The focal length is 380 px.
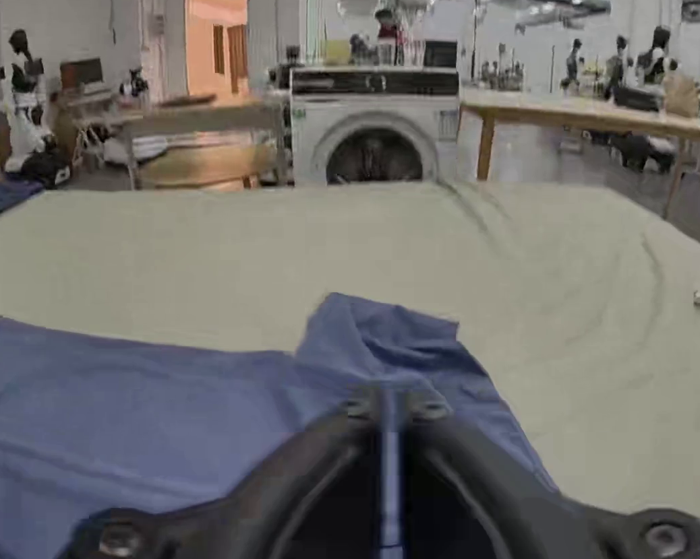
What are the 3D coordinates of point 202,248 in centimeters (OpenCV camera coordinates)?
(-25.0, -4.7, 62.2)

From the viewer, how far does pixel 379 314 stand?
1.247 ft

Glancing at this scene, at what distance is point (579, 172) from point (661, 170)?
41.31 inches

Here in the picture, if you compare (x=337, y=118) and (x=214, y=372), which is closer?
(x=214, y=372)

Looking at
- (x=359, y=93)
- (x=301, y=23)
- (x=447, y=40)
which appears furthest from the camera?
(x=447, y=40)

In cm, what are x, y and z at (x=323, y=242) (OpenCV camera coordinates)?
(-4.4, -6.0, 63.0)

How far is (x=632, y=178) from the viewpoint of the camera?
287.9cm

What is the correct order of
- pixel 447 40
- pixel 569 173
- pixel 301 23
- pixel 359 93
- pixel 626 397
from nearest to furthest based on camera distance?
1. pixel 626 397
2. pixel 359 93
3. pixel 569 173
4. pixel 301 23
5. pixel 447 40

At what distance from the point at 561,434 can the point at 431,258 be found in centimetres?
33.4

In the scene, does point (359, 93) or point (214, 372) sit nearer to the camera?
point (214, 372)

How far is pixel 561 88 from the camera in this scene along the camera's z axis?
5.147 metres

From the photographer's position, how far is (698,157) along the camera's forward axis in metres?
2.906

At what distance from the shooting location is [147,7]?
4347mm

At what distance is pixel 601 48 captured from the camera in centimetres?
475.7

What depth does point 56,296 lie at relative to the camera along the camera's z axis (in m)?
0.478

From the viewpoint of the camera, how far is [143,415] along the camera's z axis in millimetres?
310

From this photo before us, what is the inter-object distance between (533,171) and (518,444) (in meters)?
3.416

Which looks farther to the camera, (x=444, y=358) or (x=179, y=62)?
(x=179, y=62)

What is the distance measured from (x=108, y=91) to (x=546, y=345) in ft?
19.375

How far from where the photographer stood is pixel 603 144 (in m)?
3.953

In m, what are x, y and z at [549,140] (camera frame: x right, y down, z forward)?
(2.556, -1.736, 4.232)

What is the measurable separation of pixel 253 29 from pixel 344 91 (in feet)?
17.376

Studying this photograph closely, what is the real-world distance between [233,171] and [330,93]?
0.606 meters
